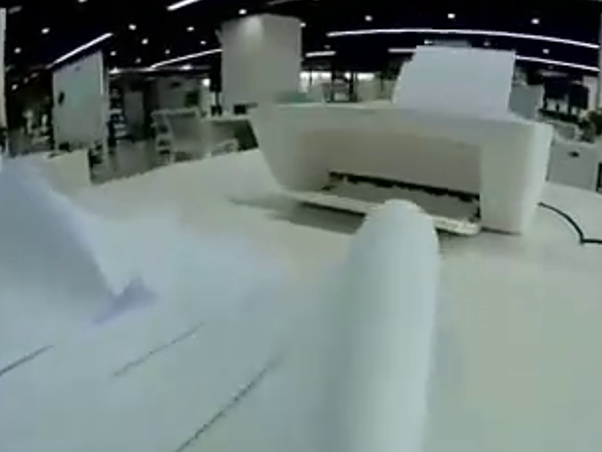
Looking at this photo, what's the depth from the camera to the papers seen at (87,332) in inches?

11.2 in.

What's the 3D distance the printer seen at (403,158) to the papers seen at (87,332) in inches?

17.1 in.

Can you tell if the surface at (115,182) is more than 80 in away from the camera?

No.

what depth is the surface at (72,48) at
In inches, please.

204.1 in.

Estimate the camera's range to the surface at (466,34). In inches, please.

212.5 in.

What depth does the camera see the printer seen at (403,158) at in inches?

21.5 in.

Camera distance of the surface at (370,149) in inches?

22.2 in.

